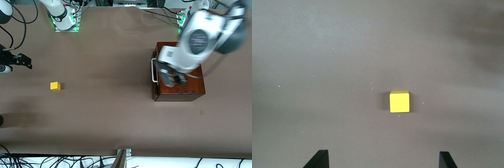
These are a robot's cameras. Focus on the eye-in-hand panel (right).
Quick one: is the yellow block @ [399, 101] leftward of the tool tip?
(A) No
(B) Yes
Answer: (A) No
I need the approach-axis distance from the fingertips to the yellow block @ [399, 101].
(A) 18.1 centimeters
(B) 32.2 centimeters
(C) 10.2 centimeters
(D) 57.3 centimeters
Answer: (B) 32.2 centimeters
